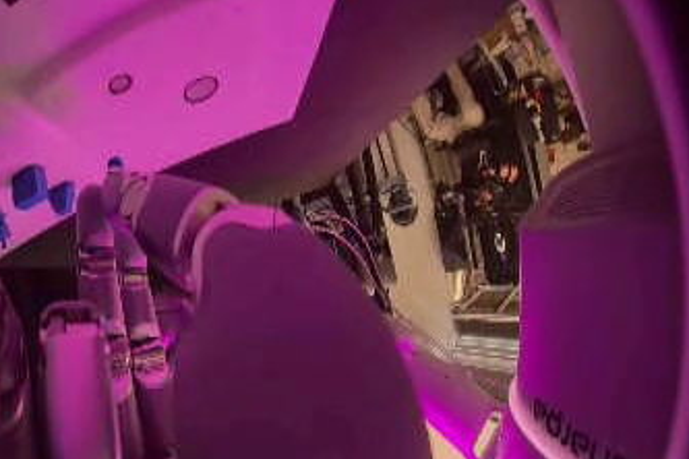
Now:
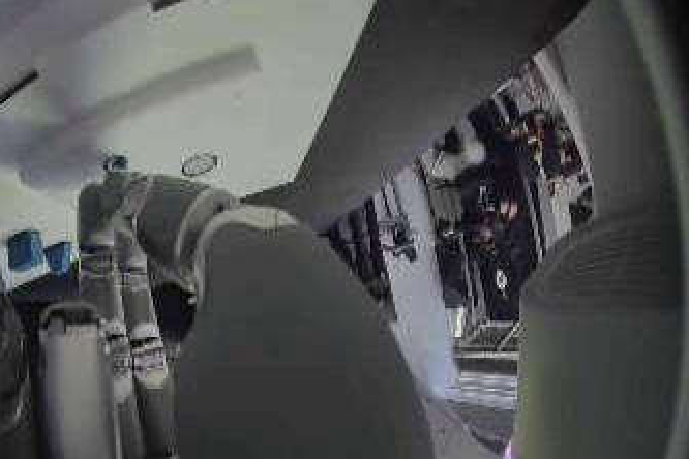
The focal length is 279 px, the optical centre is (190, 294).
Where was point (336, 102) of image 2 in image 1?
[331, 28]
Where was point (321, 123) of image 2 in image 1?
[318, 50]
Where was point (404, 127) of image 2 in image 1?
[399, 62]
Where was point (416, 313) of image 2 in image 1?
[416, 275]
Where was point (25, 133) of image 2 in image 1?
[36, 48]
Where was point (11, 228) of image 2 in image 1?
[16, 163]
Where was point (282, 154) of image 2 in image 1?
[281, 84]
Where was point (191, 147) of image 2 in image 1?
[194, 69]
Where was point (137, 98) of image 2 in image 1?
[144, 10]
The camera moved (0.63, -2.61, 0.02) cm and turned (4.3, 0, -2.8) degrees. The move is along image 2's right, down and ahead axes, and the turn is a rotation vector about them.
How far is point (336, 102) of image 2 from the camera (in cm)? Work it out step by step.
Same point in image 1: (331, 28)
Lens distortion: too large to triangulate
Depth ≈ 14.1 cm
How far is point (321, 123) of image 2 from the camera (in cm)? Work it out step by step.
Same point in image 1: (318, 50)
Lens distortion: too large to triangulate
Depth ≈ 16.1 cm
